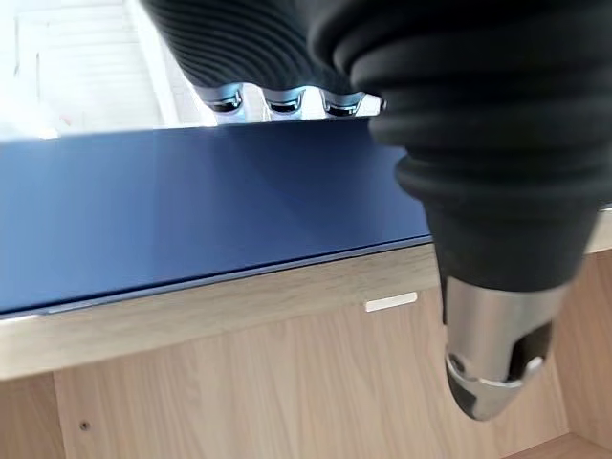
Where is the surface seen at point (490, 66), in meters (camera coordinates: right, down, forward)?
(0.026, -0.027, 0.045)

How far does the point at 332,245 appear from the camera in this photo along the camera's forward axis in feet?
0.379

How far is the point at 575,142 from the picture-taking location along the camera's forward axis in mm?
45

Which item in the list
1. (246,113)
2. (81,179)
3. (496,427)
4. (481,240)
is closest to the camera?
(481,240)

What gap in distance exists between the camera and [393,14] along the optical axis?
47 mm

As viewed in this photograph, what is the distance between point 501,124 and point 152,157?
109mm

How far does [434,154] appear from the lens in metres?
0.055

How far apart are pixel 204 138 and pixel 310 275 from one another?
0.068m

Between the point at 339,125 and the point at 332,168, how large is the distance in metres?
0.018

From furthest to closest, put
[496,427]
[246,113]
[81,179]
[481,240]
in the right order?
[496,427] > [246,113] > [81,179] > [481,240]

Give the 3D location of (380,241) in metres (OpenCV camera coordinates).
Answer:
(0.027, -0.002, 0.119)

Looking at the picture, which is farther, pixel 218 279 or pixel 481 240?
pixel 218 279

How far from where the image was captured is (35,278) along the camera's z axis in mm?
105

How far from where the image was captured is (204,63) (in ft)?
0.285

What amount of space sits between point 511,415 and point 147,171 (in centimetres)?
49.1

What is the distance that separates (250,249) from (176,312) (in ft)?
0.132

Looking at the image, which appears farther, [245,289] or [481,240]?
[245,289]

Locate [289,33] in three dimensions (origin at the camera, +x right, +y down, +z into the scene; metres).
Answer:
(-0.006, -0.053, 0.075)

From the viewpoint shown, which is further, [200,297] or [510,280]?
[200,297]

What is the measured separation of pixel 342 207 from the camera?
0.117 metres

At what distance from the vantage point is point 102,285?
10.6cm

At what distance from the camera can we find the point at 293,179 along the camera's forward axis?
0.378 ft

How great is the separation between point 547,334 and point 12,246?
16.2cm
